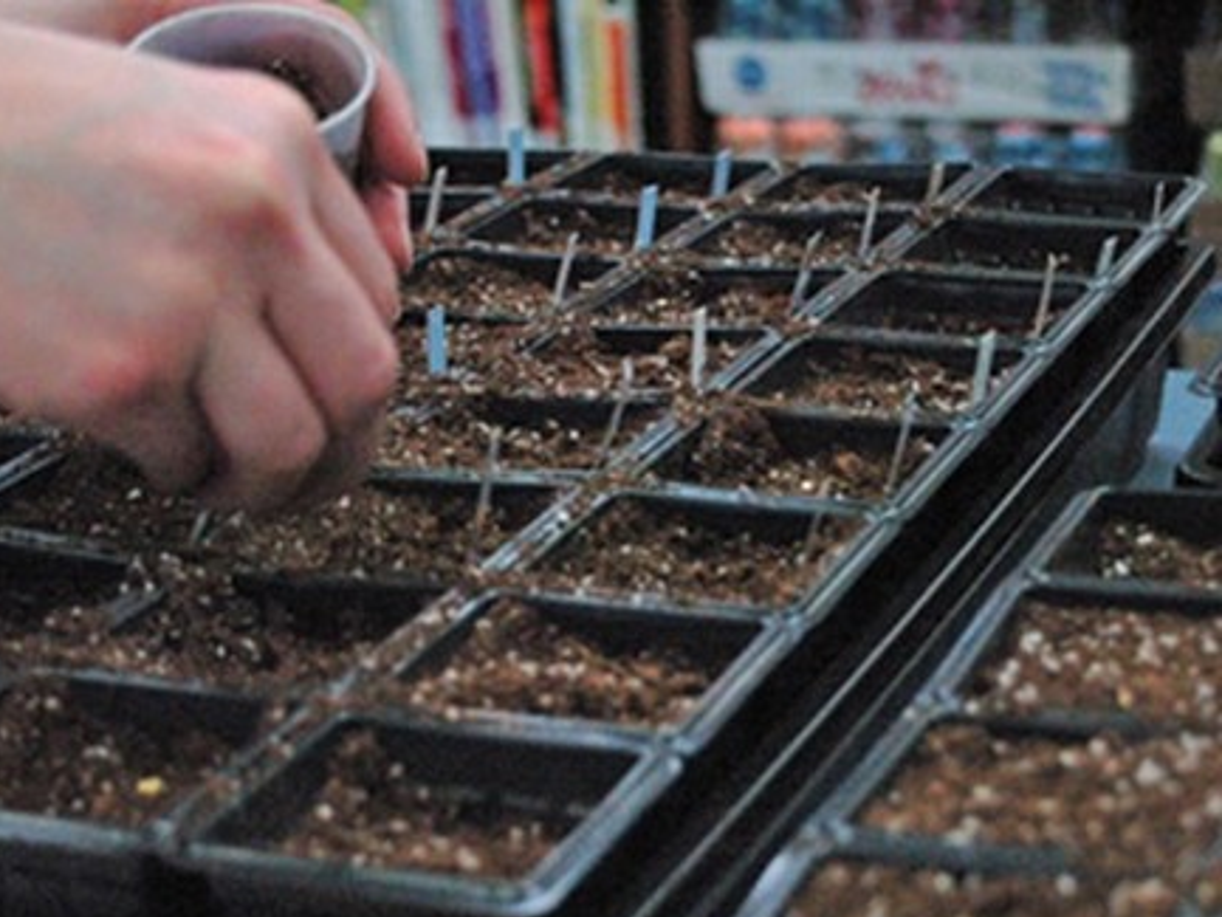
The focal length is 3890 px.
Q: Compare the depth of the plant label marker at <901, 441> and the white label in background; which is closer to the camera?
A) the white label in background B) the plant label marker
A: B
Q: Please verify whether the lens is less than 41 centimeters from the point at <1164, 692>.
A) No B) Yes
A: A
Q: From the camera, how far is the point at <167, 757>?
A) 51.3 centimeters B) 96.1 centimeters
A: B
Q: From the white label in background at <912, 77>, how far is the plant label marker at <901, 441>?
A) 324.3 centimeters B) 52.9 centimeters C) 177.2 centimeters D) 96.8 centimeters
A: D
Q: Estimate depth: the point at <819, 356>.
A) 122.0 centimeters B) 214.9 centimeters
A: A
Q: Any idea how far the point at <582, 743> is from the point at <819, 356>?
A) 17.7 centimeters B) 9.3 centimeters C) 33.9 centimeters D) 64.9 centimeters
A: C
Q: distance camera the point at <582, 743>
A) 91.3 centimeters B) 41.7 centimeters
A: A
